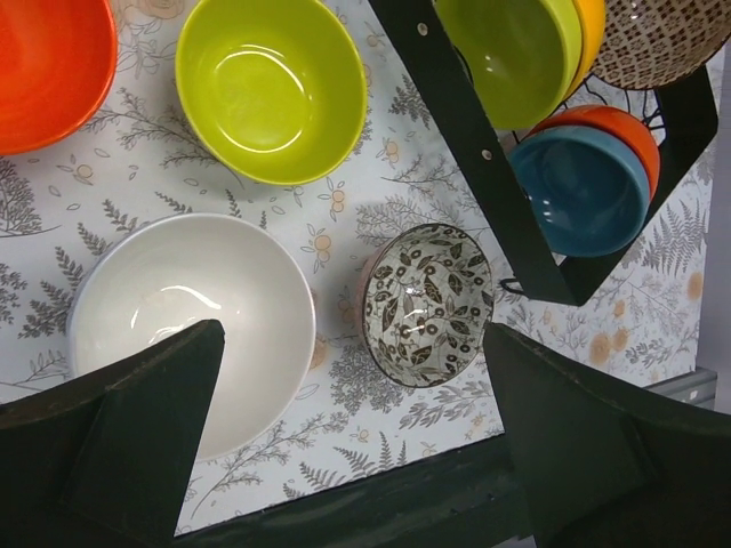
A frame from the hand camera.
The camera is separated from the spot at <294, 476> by 0.34 m.
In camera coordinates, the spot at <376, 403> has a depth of 0.37 m.
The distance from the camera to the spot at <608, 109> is 0.34 m.
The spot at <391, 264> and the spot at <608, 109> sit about 0.20 m from each other.
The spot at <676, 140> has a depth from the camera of 0.48 m.
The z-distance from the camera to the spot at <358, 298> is 0.30 m.
